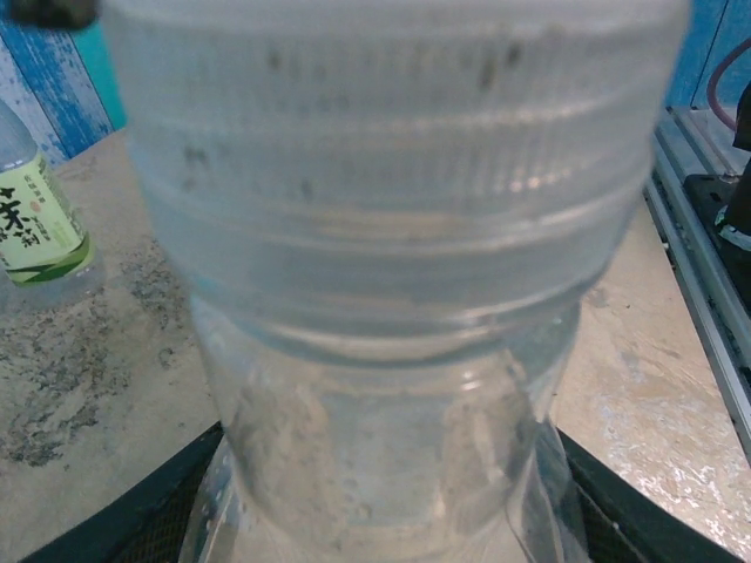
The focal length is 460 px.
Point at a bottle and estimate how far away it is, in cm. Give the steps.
Pixel: (48, 252)
Opposite edges: (30, 135), (58, 305)
Size in the image = √((58 - 30)² + (305 - 135)²) = 172 px
Actual size ≈ 13.8 cm
Distance from the camera = focal length × actual size / size in the image = 460 × 13.8 / 172 = 36.9 cm
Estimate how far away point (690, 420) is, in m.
0.253
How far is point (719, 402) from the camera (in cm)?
26.0
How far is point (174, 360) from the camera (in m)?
0.320
